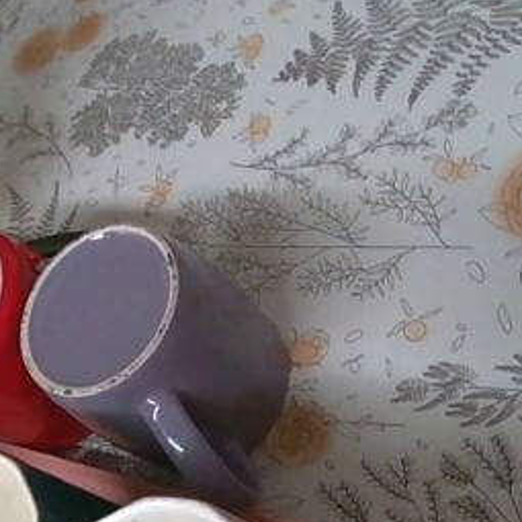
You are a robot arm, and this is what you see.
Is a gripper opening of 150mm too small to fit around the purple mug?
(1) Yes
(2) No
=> 2
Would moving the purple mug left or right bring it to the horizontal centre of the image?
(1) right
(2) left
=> 1
